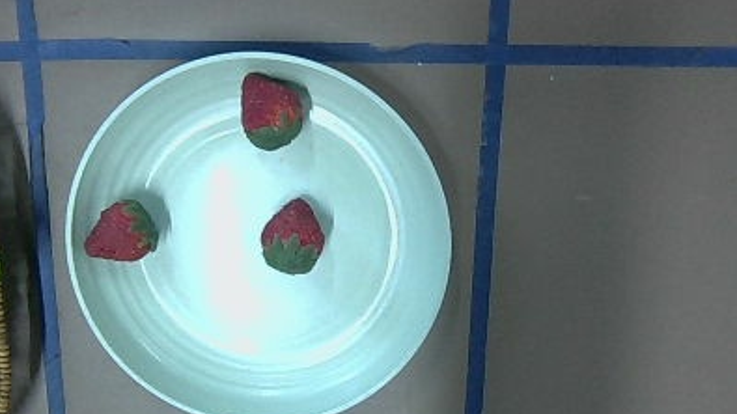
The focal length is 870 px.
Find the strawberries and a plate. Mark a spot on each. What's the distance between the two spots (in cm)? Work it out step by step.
Strawberries: pixel (290, 235), depth ≈ 43.1 cm
Plate: pixel (226, 325), depth ≈ 47.5 cm
Difference across the image ≈ 6.1 cm
Depth difference = 47.5 - 43.1 = 4.4 cm
Straight-line distance = sqrt(difference across the image^2 + depth difference^2) = sqrt(6.1^2 + 4.4^2) = 7.5 cm
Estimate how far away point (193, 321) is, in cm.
47.4
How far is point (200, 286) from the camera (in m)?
0.470
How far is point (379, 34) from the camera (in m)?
0.437
